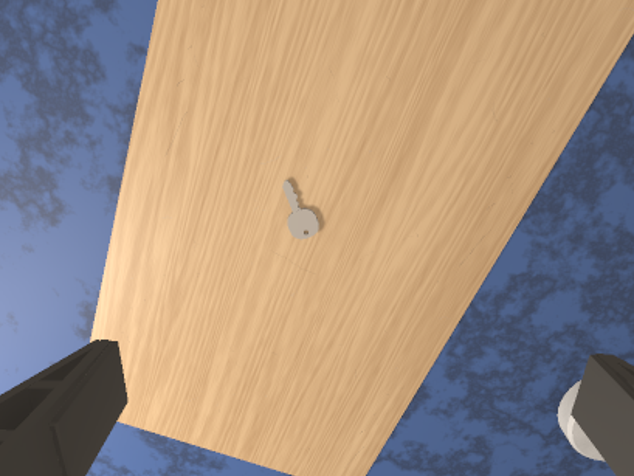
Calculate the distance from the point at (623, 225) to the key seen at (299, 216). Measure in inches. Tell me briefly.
Straight line: 10 inches.
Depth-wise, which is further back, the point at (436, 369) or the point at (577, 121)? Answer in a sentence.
The point at (436, 369) is deeper.
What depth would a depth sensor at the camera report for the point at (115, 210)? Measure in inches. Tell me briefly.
Depth: 14 inches.
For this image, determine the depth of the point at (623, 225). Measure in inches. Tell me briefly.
Maybe 14 inches.
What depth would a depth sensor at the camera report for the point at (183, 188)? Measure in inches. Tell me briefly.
14 inches.
